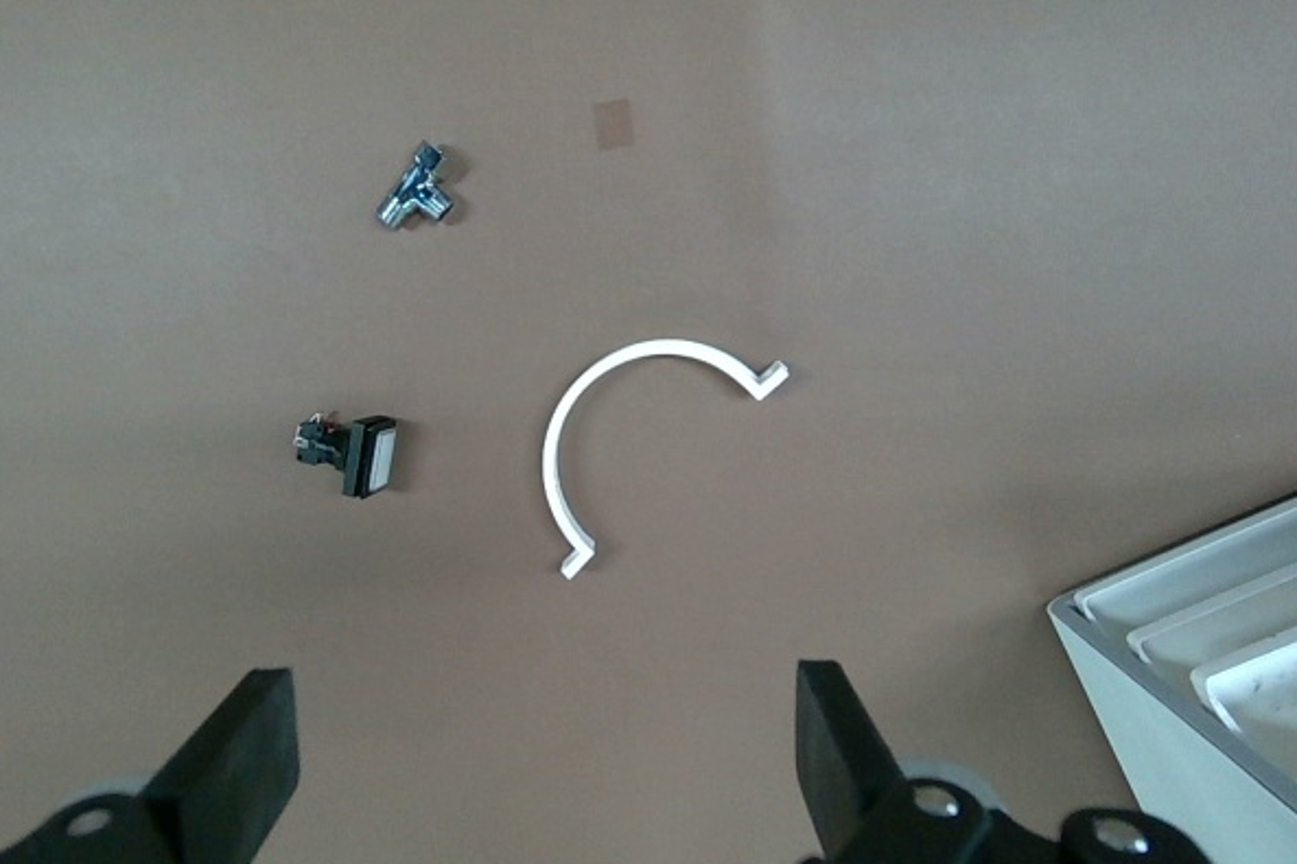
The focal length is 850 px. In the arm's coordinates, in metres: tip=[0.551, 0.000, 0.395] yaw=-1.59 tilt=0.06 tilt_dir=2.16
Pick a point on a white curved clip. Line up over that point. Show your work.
White curved clip: pixel (668, 346)
Where the gripper would land: (619, 381)
Error right in the picture ~ 0.033 m
Error up in the picture ~ 0.023 m
Picture right, in the arm's axes = (cos(yaw), sin(yaw)) = (cos(-1.59), sin(-1.59)) = (-0.019, -1.000)
Picture up, in the arm's axes = (-sin(yaw), cos(yaw)) = (1.000, -0.019)
Move = error right * picture right + error up * picture up = 0.033 * (-0.019, -1.000) + 0.023 * (1.000, -0.019) = (0.022, -0.033) m
Goal = tip + move = (0.551, 0.000) + (0.022, -0.033) = (0.573, -0.033) m
Distance to move = sqrt(0.022**2 + (-0.033)**2) = 0.040 m
Already lined up (within 0.02 m)? 0.040 >= 0.02, so no
